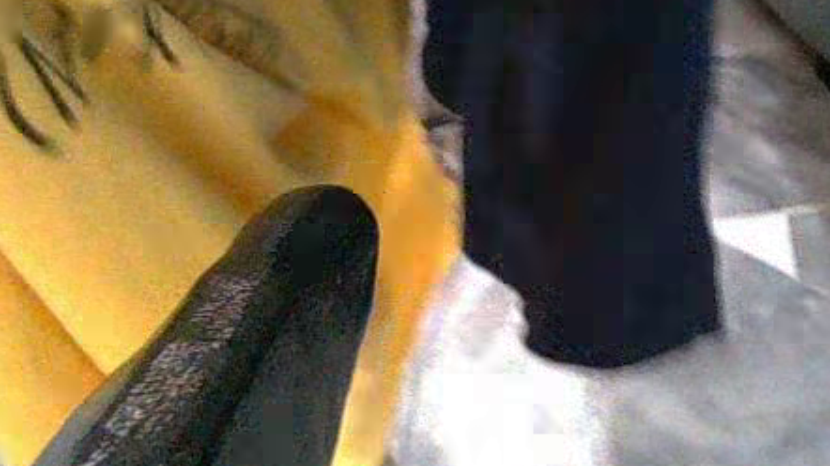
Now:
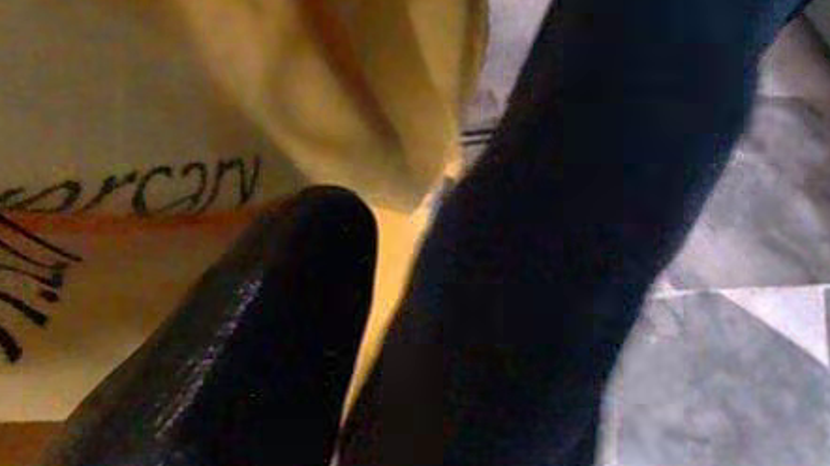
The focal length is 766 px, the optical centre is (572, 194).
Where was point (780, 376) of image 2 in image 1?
[752, 290]
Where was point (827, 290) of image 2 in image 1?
[790, 214]
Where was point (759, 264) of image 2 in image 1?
[725, 198]
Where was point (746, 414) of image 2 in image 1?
[724, 324]
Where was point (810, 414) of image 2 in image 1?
[783, 319]
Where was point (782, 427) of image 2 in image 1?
[758, 333]
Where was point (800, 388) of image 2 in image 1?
[772, 298]
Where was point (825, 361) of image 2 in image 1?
[793, 273]
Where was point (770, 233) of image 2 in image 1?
[733, 172]
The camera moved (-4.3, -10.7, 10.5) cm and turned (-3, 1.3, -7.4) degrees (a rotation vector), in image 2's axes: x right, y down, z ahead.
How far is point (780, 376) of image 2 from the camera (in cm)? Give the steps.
In image 1: (752, 290)
Lens distortion: small
Without the rotation = (752, 290) rotated by (3, -1.3, 7.4) degrees = (722, 270)
Parallax in y = 270 − 376 = -106 px
Pixels from centre = 270 − 194 = 76 px
Depth = (focal length × move down − pixels from centre × move ahead) / parallax = (766 × (-10.7) − 76 × 10.5) / (-106) = (-8196.2 − 798) / (-106) = -8994.2 / (-106) = 84.9 cm
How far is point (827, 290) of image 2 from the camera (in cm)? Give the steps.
In image 1: (790, 214)
Lens distortion: small
Without the rotation = (790, 214) rotated by (3, -1.3, 7.4) degrees = (769, 201)
Parallax in y = 201 − 290 = -89 px
Pixels from centre = 201 − 194 = 7 px
Depth = (focal length × move down − pixels from centre × move ahead) / parallax = (766 × (-10.7) − 7 × 10.5) / (-89) = (-8196.2 − 73.5) / (-89) = -8269.7 / (-89) = 92.9 cm
